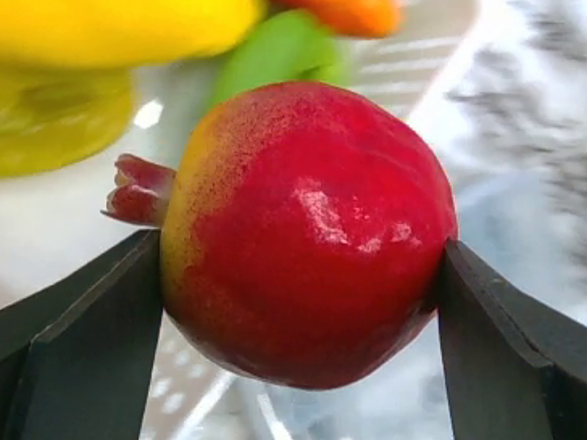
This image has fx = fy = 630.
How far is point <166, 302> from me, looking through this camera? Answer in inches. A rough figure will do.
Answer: 5 in from the camera.
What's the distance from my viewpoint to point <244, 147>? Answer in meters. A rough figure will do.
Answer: That's 0.13 m.
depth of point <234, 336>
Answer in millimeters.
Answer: About 128 mm.
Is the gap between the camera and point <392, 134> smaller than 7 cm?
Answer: no
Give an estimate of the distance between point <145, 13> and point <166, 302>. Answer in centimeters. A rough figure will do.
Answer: The distance is about 12 cm.
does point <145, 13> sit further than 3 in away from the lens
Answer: yes
